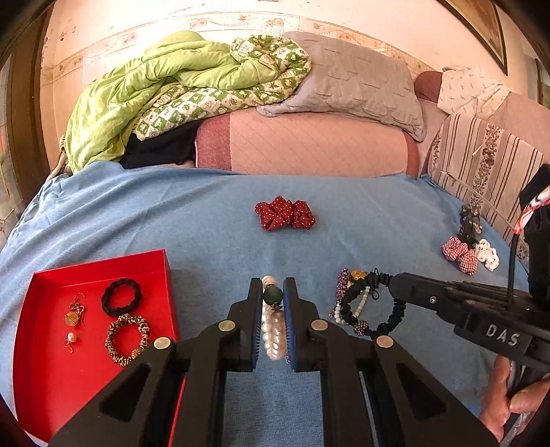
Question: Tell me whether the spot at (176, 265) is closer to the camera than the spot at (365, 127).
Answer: yes

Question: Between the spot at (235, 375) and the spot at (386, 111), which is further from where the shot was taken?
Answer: the spot at (386, 111)

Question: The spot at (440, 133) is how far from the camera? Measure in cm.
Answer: about 55.9 cm

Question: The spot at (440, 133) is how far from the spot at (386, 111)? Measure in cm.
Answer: about 25.7 cm

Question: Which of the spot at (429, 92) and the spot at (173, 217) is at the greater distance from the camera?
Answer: the spot at (429, 92)

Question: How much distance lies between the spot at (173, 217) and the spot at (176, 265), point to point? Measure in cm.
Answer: about 12.5 cm

